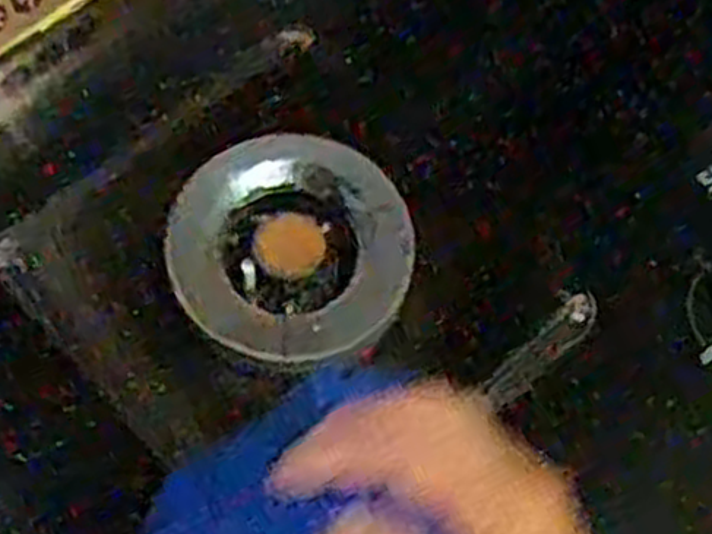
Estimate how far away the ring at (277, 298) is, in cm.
47.3
